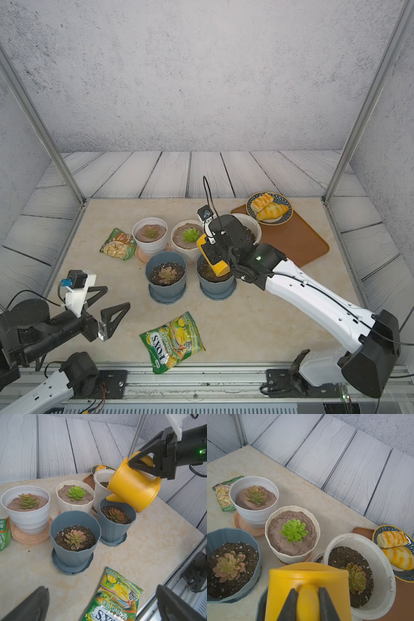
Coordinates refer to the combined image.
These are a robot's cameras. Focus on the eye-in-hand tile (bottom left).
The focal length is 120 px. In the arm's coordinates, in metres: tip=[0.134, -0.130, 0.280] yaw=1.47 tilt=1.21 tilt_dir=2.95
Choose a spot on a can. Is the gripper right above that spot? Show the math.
Can: at (133, 489)
Where the gripper would land: (74, 620)
Offset right in the image ~ 0.103 m
Offset up in the image ~ 0.232 m
Image right, in the arm's axes = (cos(yaw), sin(yaw)) = (cos(1.47), sin(1.47)) = (0.101, 0.995)
Image up, in the arm's axes = (-sin(yaw), cos(yaw)) = (-0.995, 0.101)
Move = offset right * image right + offset up * image up = 0.103 * (0.101, 0.995) + 0.232 * (-0.995, 0.101) = (-0.220, 0.126) m
New position = tip + move = (0.134, -0.130) + (-0.220, 0.126) = (-0.086, -0.004) m
Distance to move = sqrt((-0.220)**2 + 0.126**2) = 0.254 m
Lined up (within 0.02 m)? 0.254 >= 0.02, so no
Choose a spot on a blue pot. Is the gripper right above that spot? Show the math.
Blue pot: at (115, 530)
Where the gripper would land: (74, 620)
Offset right in the image ~ 0.102 m
Offset up in the image ~ 0.216 m
Image right, in the arm's axes = (cos(yaw), sin(yaw)) = (cos(1.47), sin(1.47)) = (0.101, 0.995)
Image up, in the arm's axes = (-sin(yaw), cos(yaw)) = (-0.995, 0.101)
Move = offset right * image right + offset up * image up = 0.102 * (0.101, 0.995) + 0.216 * (-0.995, 0.101) = (-0.205, 0.123) m
New position = tip + move = (0.134, -0.130) + (-0.205, 0.123) = (-0.071, -0.007) m
Distance to move = sqrt((-0.205)**2 + 0.123**2) = 0.239 m
Lined up (within 0.02 m)? 0.239 >= 0.02, so no
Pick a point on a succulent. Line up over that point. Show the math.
Succulent: at (115, 514)
Where the gripper would land: (74, 620)
Offset right in the image ~ 0.104 m
Offset up in the image ~ 0.275 m
Image right, in the arm's axes = (cos(yaw), sin(yaw)) = (cos(1.47), sin(1.47)) = (0.101, 0.995)
Image up, in the arm's axes = (-sin(yaw), cos(yaw)) = (-0.995, 0.101)
Move = offset right * image right + offset up * image up = 0.104 * (0.101, 0.995) + 0.275 * (-0.995, 0.101) = (-0.263, 0.131) m
New position = tip + move = (0.134, -0.130) + (-0.263, 0.131) = (-0.129, 0.001) m
Distance to move = sqrt((-0.263)**2 + 0.131**2) = 0.294 m
Lined up before the move (within 0.02 m)? 0.294 >= 0.02, so no
